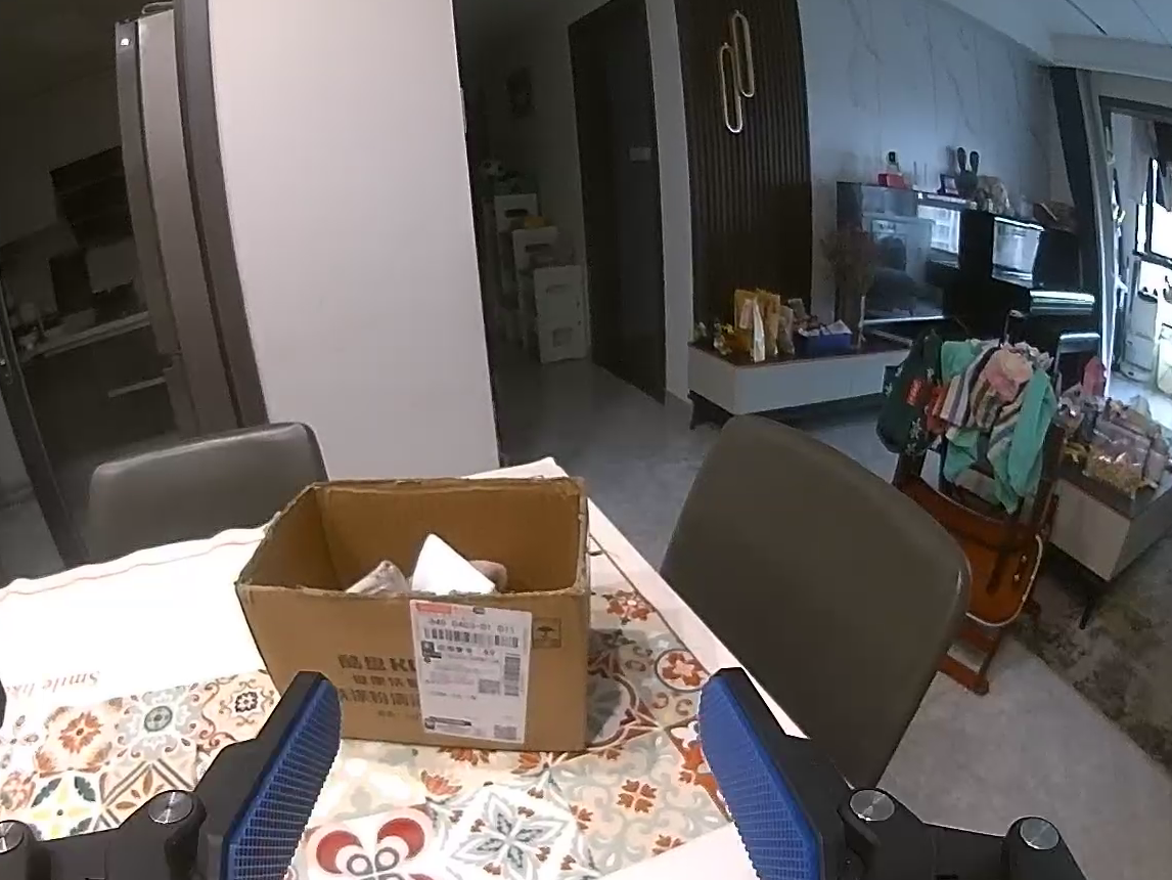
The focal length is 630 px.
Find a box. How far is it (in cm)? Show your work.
Location: (329, 537)
Edges: (412, 480), (412, 742)
Size in the image = 742 − 480 = 262 px
Physical size ≈ 20.1 cm
Depth = focal length × physical size ÷ size in the image = 630 × 20.1 ÷ 262 = 48.3 cm
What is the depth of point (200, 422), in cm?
164.4
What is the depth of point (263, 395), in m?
1.46
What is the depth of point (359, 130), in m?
1.24
